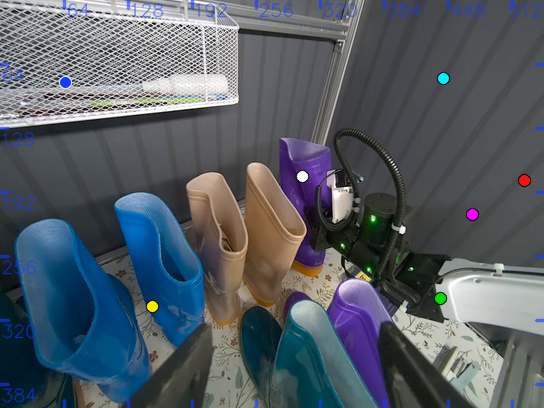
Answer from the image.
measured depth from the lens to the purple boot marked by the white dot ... 40.1 cm.
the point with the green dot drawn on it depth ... 25.7 cm.
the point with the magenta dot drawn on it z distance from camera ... 49.4 cm.
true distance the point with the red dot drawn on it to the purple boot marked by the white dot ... 44.2 cm.
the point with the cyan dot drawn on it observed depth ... 46.0 cm.
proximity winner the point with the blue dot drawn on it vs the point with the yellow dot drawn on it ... The point with the blue dot drawn on it.
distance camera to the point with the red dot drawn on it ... 40.3 cm.
